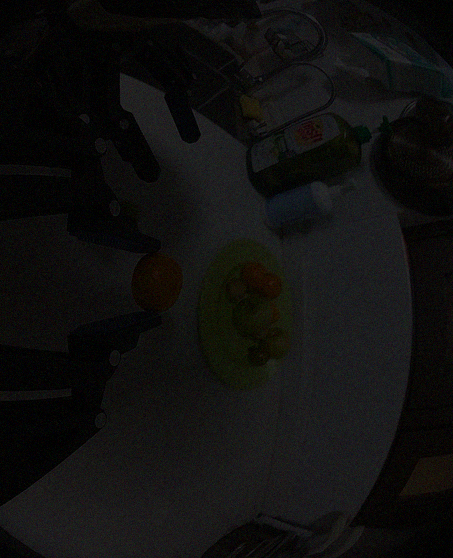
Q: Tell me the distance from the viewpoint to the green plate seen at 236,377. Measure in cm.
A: 26.7
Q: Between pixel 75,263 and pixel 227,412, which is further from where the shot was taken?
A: pixel 227,412
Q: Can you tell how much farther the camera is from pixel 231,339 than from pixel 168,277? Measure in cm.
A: 16.6
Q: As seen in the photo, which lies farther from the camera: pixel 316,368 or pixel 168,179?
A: pixel 316,368
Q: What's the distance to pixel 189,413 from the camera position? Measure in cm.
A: 22.8
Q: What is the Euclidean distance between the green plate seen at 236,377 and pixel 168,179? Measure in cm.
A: 27.3
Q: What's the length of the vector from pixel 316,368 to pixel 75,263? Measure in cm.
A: 40.9
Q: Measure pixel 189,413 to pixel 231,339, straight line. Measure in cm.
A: 11.4
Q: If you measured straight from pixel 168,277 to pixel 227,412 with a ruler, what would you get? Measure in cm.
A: 24.9
